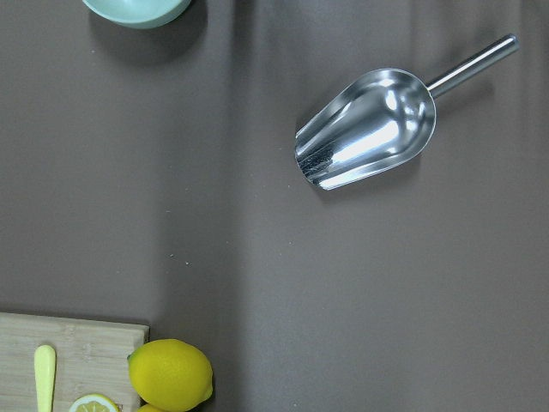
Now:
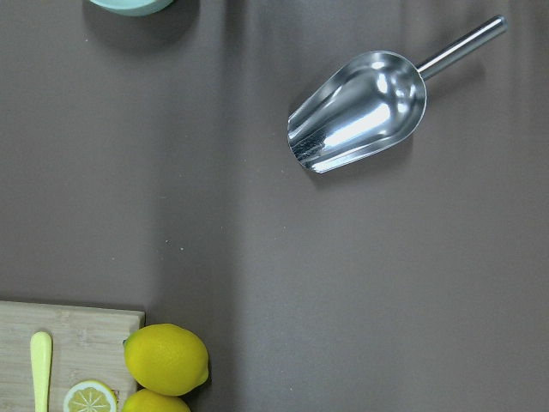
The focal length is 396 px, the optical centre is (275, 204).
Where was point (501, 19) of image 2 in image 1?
[513, 38]
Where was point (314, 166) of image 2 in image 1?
[321, 183]
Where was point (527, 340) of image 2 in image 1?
[532, 359]
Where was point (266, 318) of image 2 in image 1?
[271, 333]
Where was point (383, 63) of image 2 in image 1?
[393, 81]
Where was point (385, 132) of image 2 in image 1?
[393, 150]
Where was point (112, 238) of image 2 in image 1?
[117, 251]
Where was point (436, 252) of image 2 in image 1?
[442, 270]
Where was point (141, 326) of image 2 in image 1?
[145, 341]
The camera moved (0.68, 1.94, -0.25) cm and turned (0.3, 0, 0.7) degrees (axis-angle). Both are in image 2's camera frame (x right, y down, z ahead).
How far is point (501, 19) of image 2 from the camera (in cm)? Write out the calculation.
In image 1: (513, 38)
Lens distortion: small
With the camera's turn undone = (513, 38) rotated by (-0.3, 0, -0.7) degrees = (510, 38)
Shift in y = 38 - 19 = 19 px
Pixels from centre = 38 - 204 = -166 px
Depth = (focal length * move down - pixels from centre * move ahead) / shift = (396 * 1.94 - (-166) * (-0.25)) / 19 = (768.24 - 41.5) / 19 = 726.74 / 19 = 38.2 cm
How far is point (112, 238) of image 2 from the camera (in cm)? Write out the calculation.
In image 1: (117, 251)
Lens distortion: small
With the camera's turn undone = (117, 251) rotated by (-0.3, 0, -0.7) degrees = (117, 255)
Shift in y = 255 - 238 = 17 px
Pixels from centre = 255 - 204 = 51 px
Depth = (focal length * move down - pixels from centre * move ahead) / shift = (396 * 1.94 - 51 * (-0.25)) / 17 = (768.24 - (-12.75)) / 17 = 780.99 / 17 = 45.9 cm
